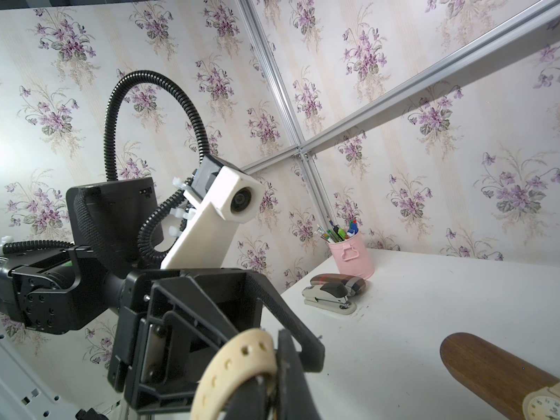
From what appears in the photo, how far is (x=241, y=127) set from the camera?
79.1 cm

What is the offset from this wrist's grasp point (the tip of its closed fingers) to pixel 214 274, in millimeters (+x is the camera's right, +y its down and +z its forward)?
(-43, -8, 70)

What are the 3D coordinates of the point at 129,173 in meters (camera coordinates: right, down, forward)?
(-0.421, -0.095, 0.636)

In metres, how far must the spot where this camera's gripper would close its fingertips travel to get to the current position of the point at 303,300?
0.604

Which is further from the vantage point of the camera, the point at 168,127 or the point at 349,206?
the point at 349,206

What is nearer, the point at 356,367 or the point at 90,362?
the point at 356,367

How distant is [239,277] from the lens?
0.187 meters

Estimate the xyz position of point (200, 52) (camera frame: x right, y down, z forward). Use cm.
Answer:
(-25.4, -46.7, 73.3)

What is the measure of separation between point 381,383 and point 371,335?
97 mm

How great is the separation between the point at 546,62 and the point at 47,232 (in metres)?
1.036

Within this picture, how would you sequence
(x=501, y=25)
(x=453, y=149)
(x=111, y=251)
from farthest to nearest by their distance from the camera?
(x=453, y=149) > (x=501, y=25) > (x=111, y=251)

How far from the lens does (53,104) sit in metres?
0.560

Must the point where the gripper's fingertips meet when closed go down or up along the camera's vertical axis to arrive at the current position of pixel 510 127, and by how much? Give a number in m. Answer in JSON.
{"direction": "up", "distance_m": 0.190}

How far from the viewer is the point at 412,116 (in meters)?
0.570

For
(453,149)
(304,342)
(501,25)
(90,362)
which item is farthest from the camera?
(90,362)

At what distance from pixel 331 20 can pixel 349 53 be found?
0.094 metres

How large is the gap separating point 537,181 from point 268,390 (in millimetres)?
603

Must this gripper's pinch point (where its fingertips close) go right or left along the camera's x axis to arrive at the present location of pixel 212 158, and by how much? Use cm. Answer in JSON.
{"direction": "left", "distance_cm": 4.6}

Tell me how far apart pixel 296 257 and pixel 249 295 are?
27.41 inches

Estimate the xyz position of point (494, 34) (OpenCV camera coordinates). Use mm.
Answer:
(346, -265, 395)

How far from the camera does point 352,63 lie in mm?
623

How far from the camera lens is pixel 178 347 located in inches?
5.13

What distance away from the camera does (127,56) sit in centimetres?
63.9

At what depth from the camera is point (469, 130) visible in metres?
0.495

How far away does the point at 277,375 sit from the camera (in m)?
0.073

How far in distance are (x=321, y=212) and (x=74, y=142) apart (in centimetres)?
78.6

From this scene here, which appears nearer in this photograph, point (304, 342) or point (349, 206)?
point (304, 342)
